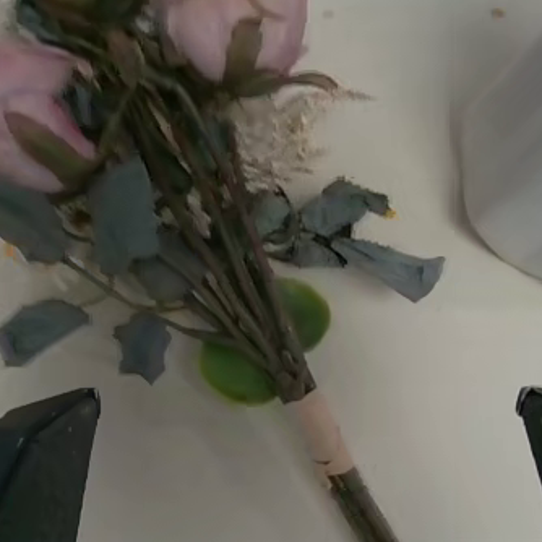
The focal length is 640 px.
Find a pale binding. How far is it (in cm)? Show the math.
Position in the image: (322, 434)
Edge pixels: (304, 397), (340, 473)
Size in pixels = sqrt((340 - 304)**2 + (473 - 397)**2) = 84 px
Actual size ~ 2.5 cm
Distance from the camera = focal length * actual size / size in pixels = 640 * 2.5 / 84 = 19.0 cm
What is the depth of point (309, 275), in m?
0.208
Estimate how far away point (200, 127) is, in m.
0.173
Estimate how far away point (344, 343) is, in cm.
20.2
